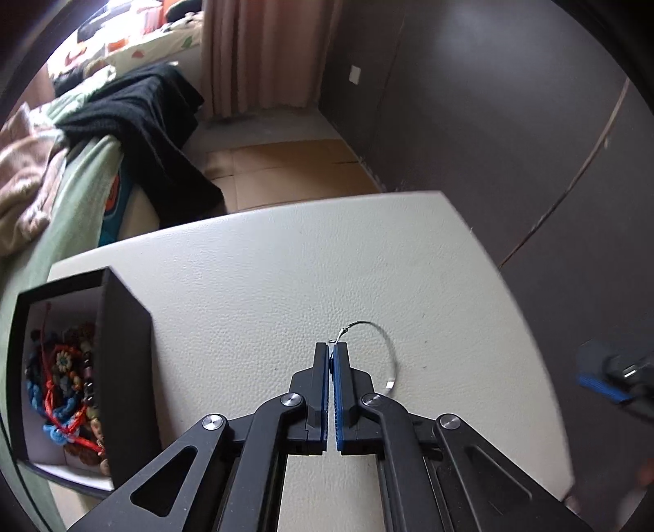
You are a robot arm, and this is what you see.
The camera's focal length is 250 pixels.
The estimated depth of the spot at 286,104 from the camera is 1.160 metres.
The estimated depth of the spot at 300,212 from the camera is 0.200 metres.
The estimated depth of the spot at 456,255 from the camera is 0.199 metres.
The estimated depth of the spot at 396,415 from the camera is 0.071 metres.
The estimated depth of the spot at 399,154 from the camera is 0.764 metres.
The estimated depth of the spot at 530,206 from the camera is 0.383 metres.
